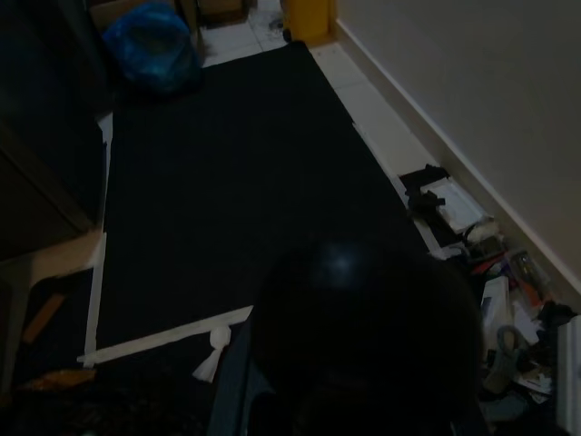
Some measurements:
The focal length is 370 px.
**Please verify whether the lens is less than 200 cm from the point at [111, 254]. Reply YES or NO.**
YES.

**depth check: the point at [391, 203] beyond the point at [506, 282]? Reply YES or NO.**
YES.

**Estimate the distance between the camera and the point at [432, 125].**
110.1 cm.

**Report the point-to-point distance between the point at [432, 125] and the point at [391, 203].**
27.1 cm.

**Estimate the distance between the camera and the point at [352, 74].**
150.4 cm.

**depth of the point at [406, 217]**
102.6 cm.

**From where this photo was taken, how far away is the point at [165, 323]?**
93.6 cm.

